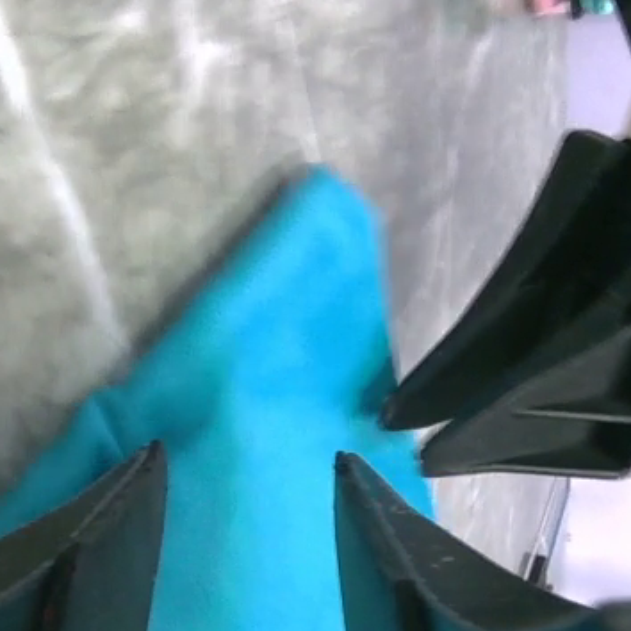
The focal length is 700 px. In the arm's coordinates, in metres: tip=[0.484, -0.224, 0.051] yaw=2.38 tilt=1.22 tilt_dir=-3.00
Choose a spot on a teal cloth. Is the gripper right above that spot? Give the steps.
Teal cloth: at (255, 387)
Going straight down, the gripper lands at: (122, 450)
Offset right in the picture ≈ 0.036 m
Offset up in the picture ≈ 0.014 m
Picture right, in the arm's axes = (cos(yaw), sin(yaw)) = (cos(2.38), sin(2.38)) = (-0.724, 0.690)
Picture up, in the arm's axes = (-sin(yaw), cos(yaw)) = (-0.690, -0.724)
Move = offset right * picture right + offset up * picture up = 0.036 * (-0.724, 0.690) + 0.014 * (-0.690, -0.724) = (-0.036, 0.015) m
Goal = tip + move = (0.484, -0.224) + (-0.036, 0.015) = (0.448, -0.209) m
Length of the move = sqrt((-0.036)^2 + 0.015^2) = 0.039 m
Lined up (within 0.02 m)? 0.039 >= 0.02, so no
